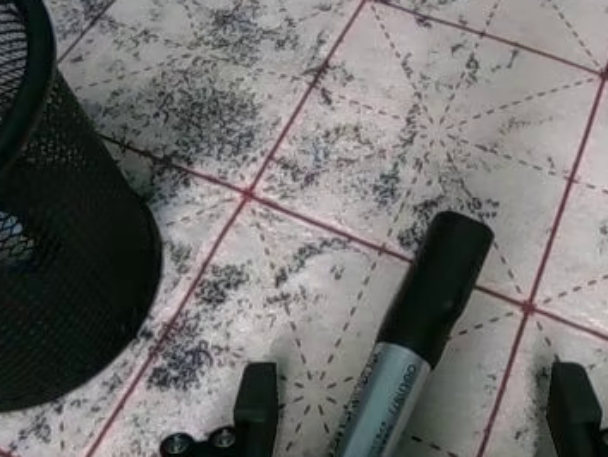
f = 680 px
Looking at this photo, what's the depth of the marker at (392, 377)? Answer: 18 centimeters
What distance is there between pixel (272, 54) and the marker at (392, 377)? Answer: 14 centimeters
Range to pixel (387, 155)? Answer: 23 centimeters
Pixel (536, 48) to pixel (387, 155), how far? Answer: 8 centimeters
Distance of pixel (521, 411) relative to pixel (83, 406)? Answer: 12 centimeters
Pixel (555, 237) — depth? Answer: 21 centimeters
